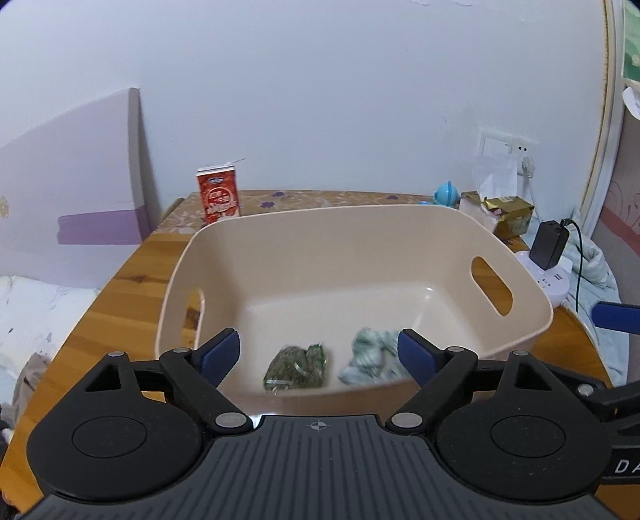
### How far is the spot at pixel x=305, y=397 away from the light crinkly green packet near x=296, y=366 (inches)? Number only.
5.3

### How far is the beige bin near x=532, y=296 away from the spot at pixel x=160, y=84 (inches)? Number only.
30.3

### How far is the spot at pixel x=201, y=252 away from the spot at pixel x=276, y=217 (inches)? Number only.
3.4

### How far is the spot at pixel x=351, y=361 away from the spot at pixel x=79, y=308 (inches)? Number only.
33.8

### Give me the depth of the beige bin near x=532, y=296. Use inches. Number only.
8.2

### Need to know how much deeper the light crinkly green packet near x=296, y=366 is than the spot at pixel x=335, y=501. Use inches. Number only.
9.2

